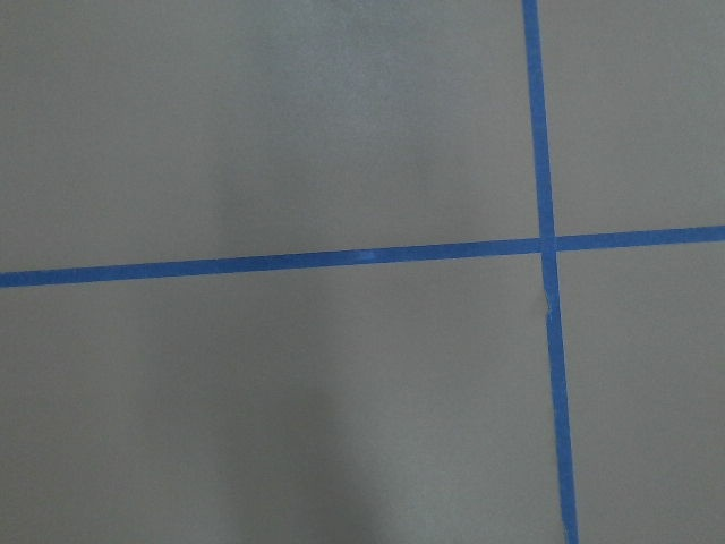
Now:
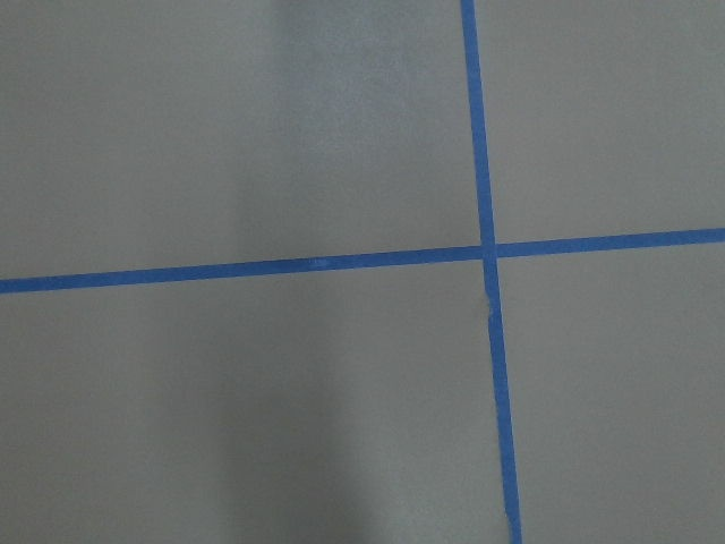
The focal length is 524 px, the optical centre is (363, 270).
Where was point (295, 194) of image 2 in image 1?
[339, 181]
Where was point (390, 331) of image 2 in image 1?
[441, 329]
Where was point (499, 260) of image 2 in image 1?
[559, 253]
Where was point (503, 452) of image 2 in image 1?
[560, 458]
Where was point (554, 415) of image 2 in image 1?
[615, 419]
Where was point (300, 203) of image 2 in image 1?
[345, 190]
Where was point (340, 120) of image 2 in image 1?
[388, 101]
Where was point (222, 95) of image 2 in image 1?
[260, 72]
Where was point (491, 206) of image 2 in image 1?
[550, 196]
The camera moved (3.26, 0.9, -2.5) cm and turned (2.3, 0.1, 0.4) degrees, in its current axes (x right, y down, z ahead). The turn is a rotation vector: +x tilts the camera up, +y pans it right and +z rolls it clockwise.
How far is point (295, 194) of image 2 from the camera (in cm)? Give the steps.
In image 1: (339, 181)
Lens distortion: small
With the camera's turn undone = (339, 181) rotated by (-2.3, -0.1, -0.4) degrees = (338, 203)
Disparity in x = 338 − 295 = 43 px
Pixels from centre = 338 − 363 = -25 px
Depth = (focal length × move right − pixels from centre × move ahead) / disparity = (524 × 3.26 − (-25) × (-2.5)) / 43 = (1708.24 − 62.5) / 43 = 1645.74 / 43 = 38.3 cm
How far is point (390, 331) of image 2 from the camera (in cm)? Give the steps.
In image 1: (441, 329)
Lens distortion: small
With the camera's turn undone = (441, 329) rotated by (-2.3, -0.1, -0.4) degrees = (441, 350)
Disparity in x = 441 − 390 = 51 px
Pixels from centre = 441 − 363 = 78 px
Depth = (focal length × move right − pixels from centre × move ahead) / disparity = (524 × 3.26 − 78 × (-2.5)) / 51 = (1708.24 − (-195)) / 51 = 1903.24 / 51 = 37.3 cm
